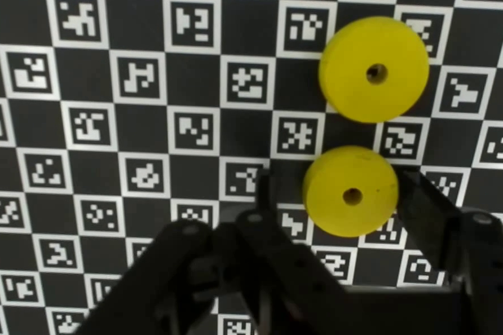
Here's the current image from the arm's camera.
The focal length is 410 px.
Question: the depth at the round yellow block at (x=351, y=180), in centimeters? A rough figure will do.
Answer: 15

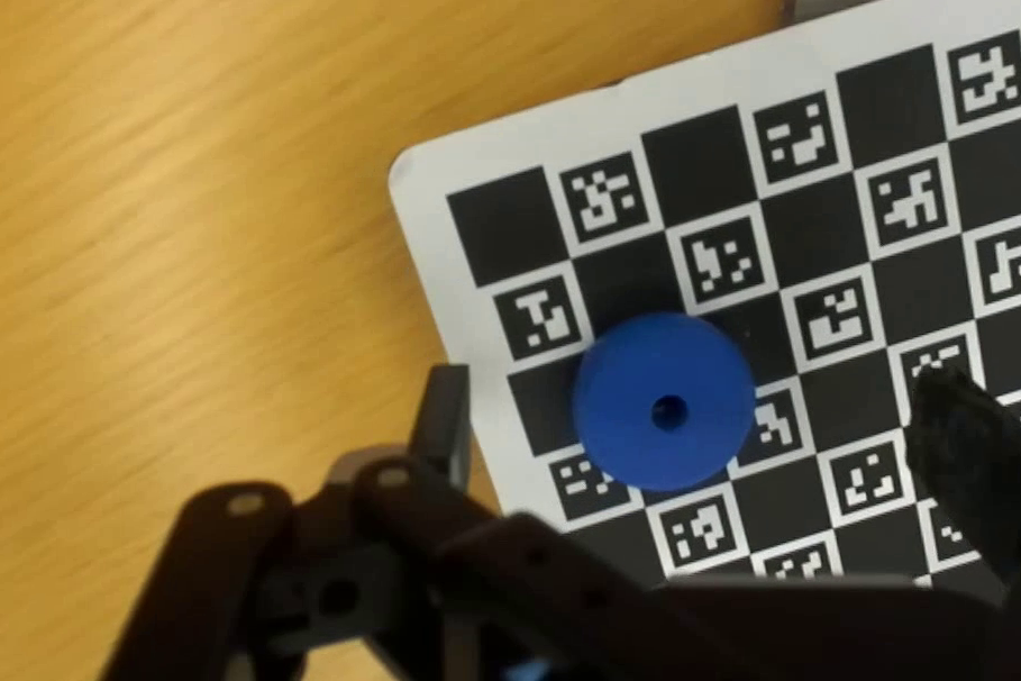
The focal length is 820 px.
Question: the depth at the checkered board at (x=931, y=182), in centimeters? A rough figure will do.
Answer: 17

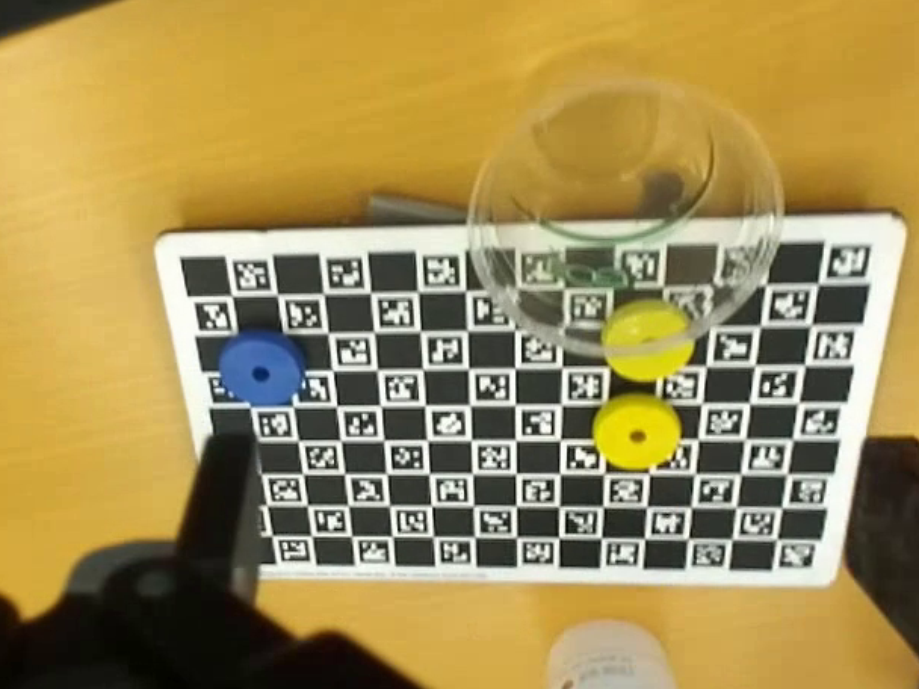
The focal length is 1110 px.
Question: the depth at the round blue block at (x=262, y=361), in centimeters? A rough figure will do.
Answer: 48

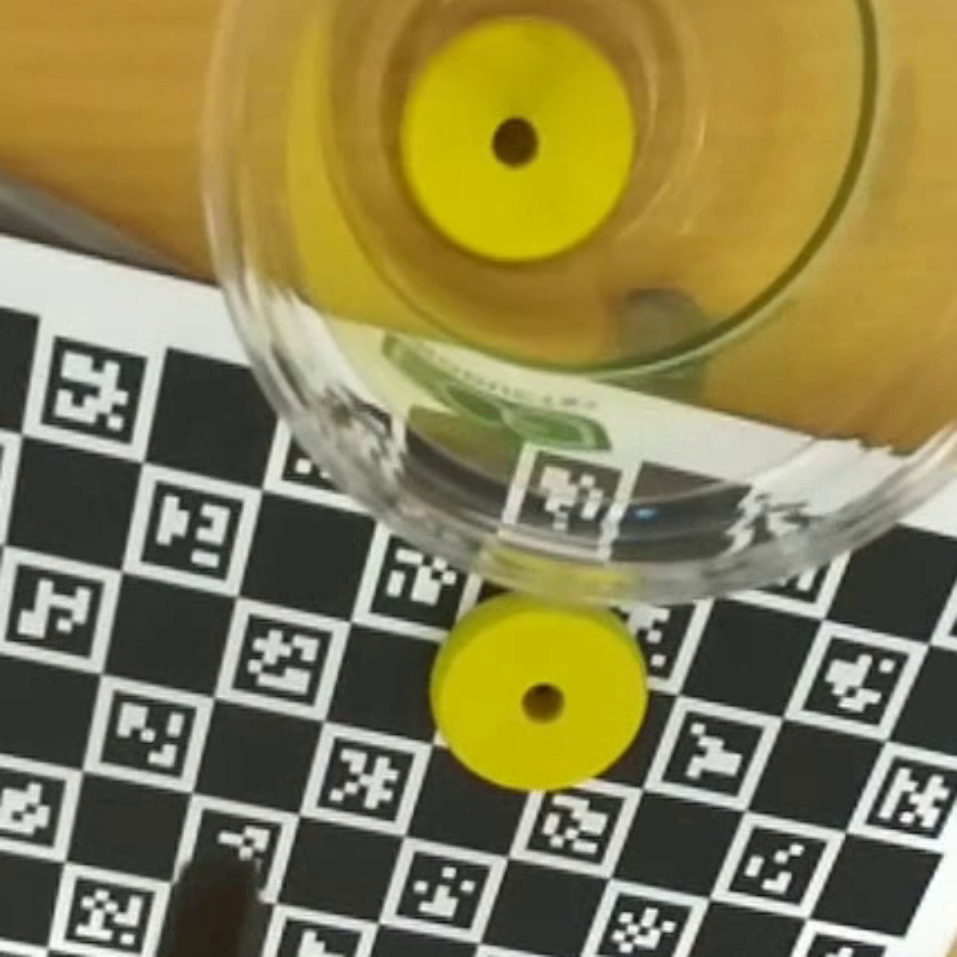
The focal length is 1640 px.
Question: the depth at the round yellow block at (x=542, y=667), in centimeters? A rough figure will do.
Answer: 28

